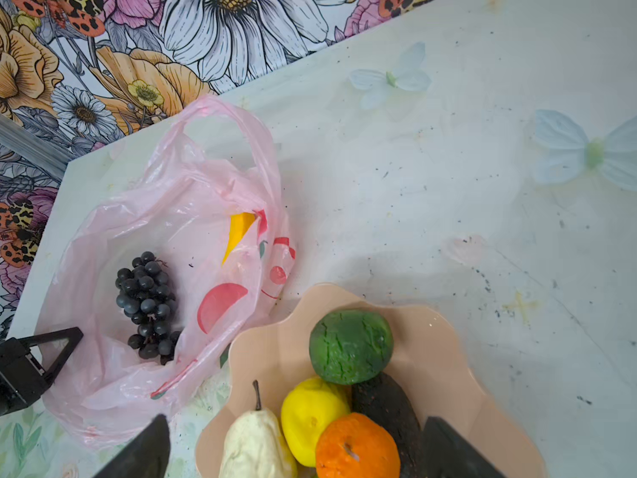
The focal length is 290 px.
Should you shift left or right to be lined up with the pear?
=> left
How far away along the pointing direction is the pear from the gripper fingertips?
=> roughly 0.072 m
